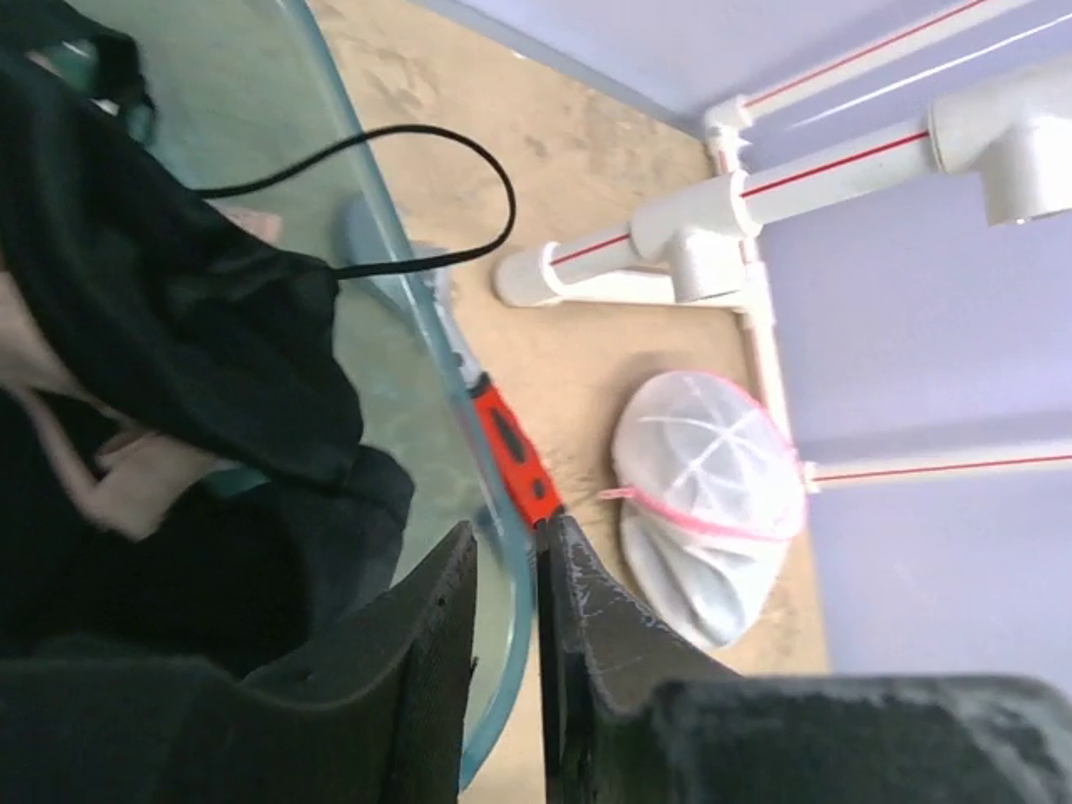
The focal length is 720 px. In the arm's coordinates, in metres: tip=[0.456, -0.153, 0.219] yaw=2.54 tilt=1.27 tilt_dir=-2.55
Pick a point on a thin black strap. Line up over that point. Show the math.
Thin black strap: at (422, 263)
Spot straight below the gripper: (169, 558)
Offset right in the image ≈ 0.068 m
Offset up in the image ≈ 0.124 m
Image right, in the arm's axes = (cos(yaw), sin(yaw)) = (cos(2.54), sin(2.54)) = (-0.824, 0.566)
Image up, in the arm's axes = (-sin(yaw), cos(yaw)) = (-0.566, -0.824)
Move = offset right * image right + offset up * image up = 0.068 * (-0.824, 0.566) + 0.124 * (-0.566, -0.824) = (-0.126, -0.064) m
Goal = tip + move = (0.456, -0.153) + (-0.126, -0.064) = (0.330, -0.217) m
Distance to move = sqrt((-0.126)^2 + (-0.064)^2) = 0.141 m
Lined up to begin with (within 0.02 m)? 0.141 >= 0.02, so no
